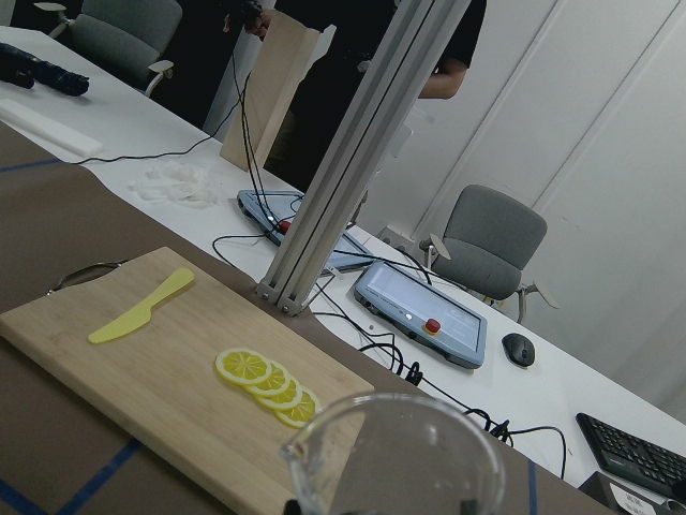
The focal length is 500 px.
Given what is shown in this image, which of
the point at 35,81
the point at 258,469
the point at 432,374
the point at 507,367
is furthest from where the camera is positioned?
the point at 35,81

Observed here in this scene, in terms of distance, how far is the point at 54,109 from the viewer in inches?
43.54

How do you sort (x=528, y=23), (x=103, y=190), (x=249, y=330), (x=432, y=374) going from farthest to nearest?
(x=528, y=23)
(x=432, y=374)
(x=103, y=190)
(x=249, y=330)

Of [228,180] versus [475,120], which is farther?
[475,120]

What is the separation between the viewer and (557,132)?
88.79 inches

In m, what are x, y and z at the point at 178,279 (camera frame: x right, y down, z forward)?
(-0.198, 0.028, 0.593)

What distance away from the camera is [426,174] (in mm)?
2485

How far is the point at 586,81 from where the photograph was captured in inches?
84.88

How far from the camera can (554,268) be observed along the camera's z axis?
2466 mm

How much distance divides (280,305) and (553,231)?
2069 mm

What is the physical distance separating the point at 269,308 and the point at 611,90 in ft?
6.885

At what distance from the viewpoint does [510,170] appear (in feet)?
7.774

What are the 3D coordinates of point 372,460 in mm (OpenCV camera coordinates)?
(29, 215, 520)

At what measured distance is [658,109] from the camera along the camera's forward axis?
2118 mm

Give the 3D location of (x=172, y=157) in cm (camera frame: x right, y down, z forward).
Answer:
(-41.3, -23.6, 118.8)

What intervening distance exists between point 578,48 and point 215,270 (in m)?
2.082

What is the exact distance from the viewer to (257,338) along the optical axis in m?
0.579

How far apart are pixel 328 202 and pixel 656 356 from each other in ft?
8.143

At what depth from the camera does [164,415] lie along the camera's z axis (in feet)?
1.432

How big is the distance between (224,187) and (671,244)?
6.892ft

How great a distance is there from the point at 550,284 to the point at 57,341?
7.964 feet

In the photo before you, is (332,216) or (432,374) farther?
(432,374)

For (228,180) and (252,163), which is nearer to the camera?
(228,180)
